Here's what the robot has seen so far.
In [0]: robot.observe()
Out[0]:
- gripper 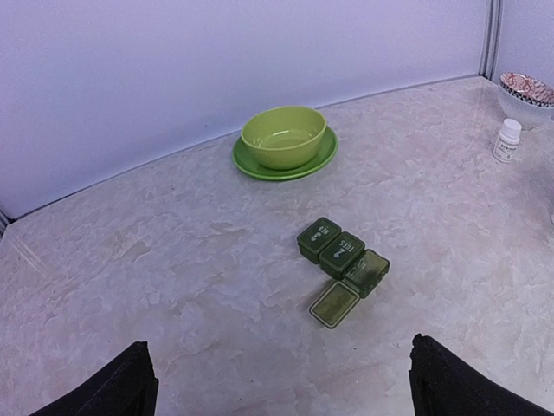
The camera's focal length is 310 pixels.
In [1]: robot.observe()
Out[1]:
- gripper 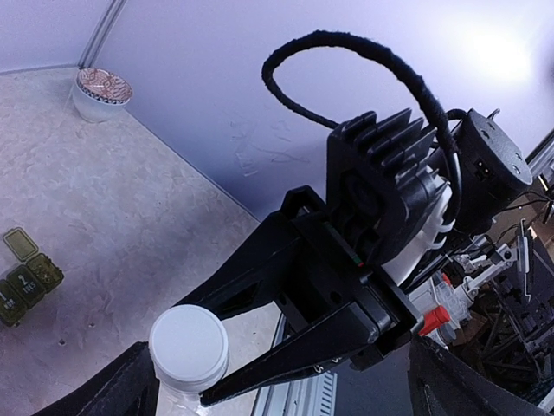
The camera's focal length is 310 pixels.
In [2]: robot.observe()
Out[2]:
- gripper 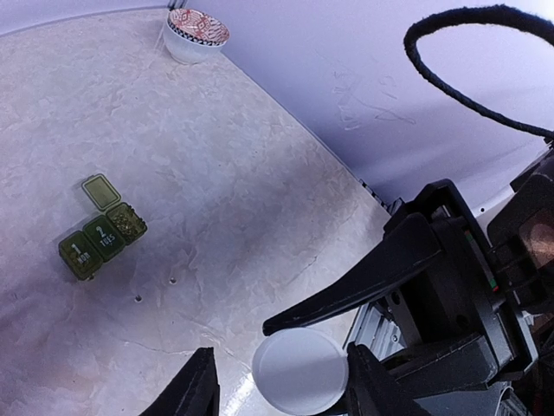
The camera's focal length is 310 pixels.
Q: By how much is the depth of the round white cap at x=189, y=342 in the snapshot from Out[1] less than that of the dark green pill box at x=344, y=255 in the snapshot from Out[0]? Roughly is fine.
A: 7 inches.
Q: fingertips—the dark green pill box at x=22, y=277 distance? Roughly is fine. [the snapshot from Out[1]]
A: 11 inches.
